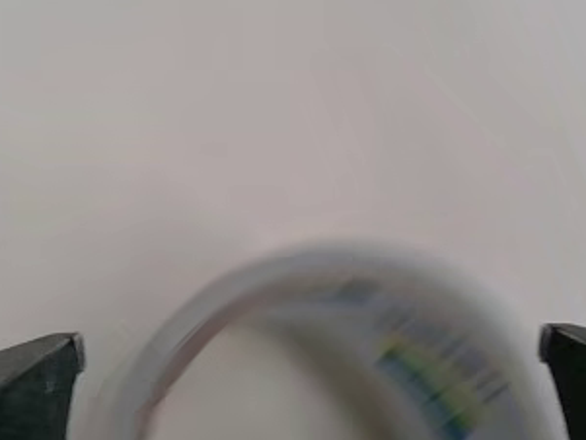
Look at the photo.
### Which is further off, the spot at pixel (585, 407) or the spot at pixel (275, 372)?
the spot at pixel (275, 372)

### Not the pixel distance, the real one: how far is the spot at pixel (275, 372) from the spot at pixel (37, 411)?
about 86 millimetres

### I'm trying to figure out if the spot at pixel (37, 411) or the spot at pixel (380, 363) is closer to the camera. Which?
the spot at pixel (37, 411)

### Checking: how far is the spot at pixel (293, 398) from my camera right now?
about 166 millimetres

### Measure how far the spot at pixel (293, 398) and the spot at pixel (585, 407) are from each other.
about 83 millimetres

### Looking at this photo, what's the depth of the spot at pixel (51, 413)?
about 89 millimetres

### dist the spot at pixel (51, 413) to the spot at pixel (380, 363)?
about 79 millimetres

